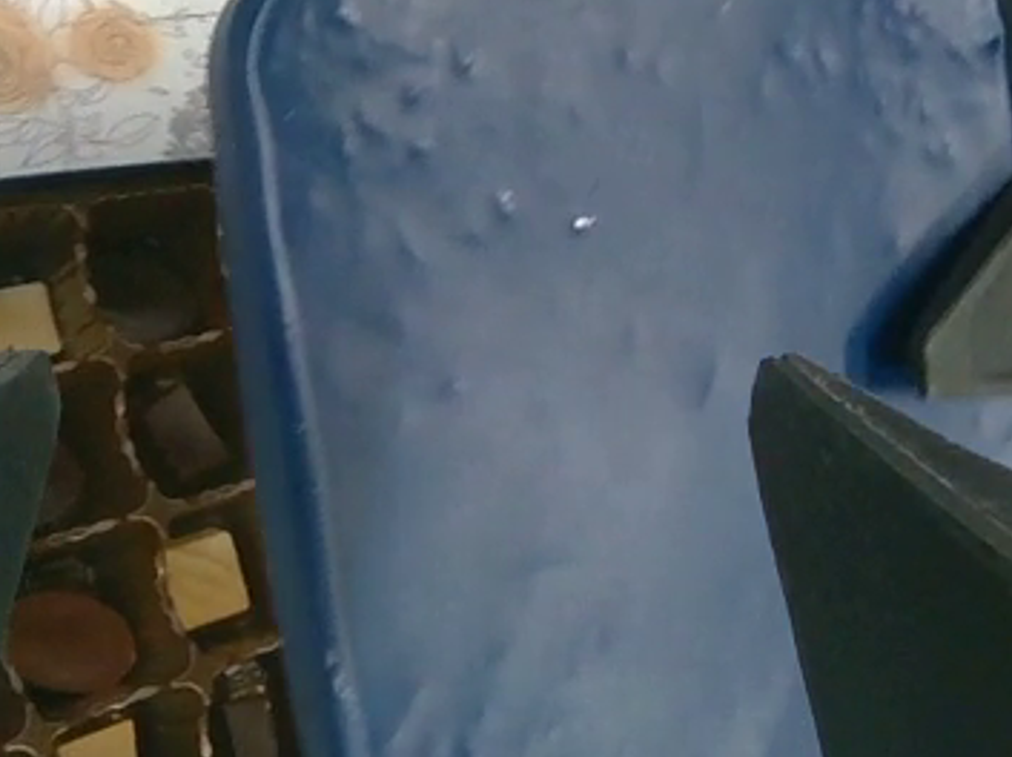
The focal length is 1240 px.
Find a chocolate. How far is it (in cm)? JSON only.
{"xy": [73, 643], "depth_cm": 31.7}
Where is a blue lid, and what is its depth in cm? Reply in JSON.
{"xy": [606, 153], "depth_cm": 21.9}
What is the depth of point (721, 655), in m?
0.224
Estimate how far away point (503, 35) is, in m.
0.209
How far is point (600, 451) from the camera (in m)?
0.215
